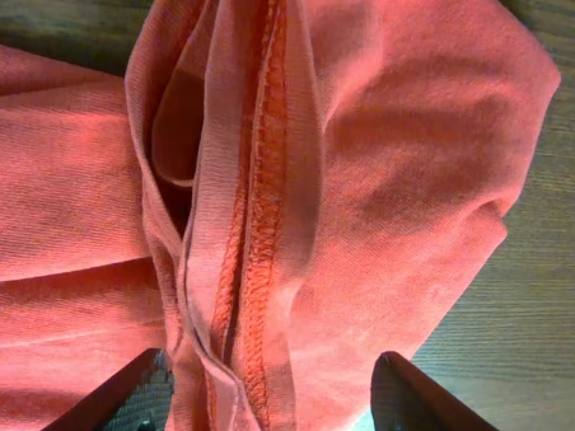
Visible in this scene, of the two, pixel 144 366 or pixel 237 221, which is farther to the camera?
pixel 237 221

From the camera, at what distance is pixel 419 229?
150mm

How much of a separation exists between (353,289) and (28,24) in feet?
0.43

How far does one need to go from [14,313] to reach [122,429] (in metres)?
0.09

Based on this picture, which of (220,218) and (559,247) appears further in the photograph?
(559,247)

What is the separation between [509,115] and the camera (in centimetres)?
14.9

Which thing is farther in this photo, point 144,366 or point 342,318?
point 342,318

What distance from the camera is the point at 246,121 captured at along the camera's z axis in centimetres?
10.9

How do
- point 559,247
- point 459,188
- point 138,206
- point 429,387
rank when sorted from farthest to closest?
point 559,247
point 459,188
point 138,206
point 429,387

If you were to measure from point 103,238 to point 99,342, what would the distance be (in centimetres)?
4.7

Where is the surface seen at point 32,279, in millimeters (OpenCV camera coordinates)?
(-83, 21, 130)

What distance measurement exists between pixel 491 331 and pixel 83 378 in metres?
0.20

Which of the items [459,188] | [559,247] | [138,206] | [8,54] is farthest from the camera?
[559,247]

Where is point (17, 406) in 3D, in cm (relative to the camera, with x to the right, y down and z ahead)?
(-10.2, 7.2, 15.0)

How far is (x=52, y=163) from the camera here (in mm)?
114

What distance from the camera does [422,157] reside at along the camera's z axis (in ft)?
0.48

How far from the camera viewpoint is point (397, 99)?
0.14 metres

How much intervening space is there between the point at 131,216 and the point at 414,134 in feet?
0.32

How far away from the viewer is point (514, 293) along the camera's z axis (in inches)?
8.41

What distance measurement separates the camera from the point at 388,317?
174 mm

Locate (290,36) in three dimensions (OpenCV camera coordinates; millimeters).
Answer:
(1, -47, 109)

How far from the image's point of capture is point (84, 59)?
0.359 ft

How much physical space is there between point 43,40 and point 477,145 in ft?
0.46
